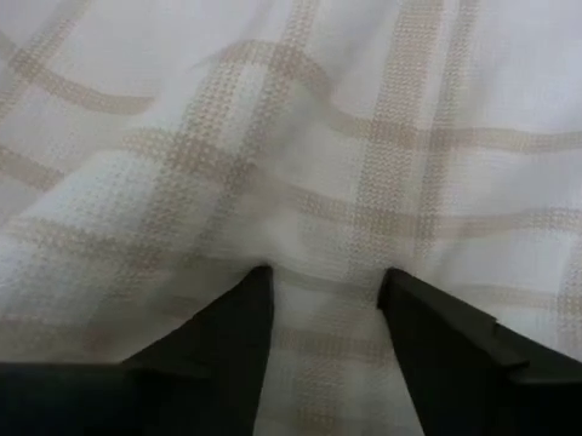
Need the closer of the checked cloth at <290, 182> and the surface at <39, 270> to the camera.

surface at <39, 270>

